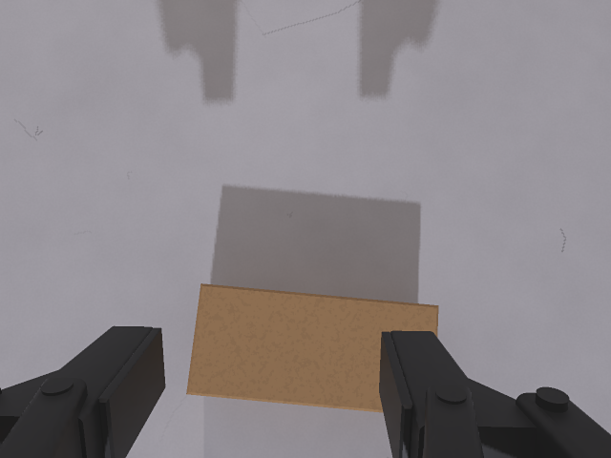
The box at pixel (295,345) sits 5.9 inches from the camera.
The estimated depth of point (520,166) from the camera is 7.5 inches.
Relative to the camera, point (502,165) sits at a depth of 7.5 inches.
The scene depth at point (236,376) is 5.8 inches.
Point (138,263) has a depth from the camera of 7.2 inches.
The camera sees point (164,182) at a depth of 7.4 inches.
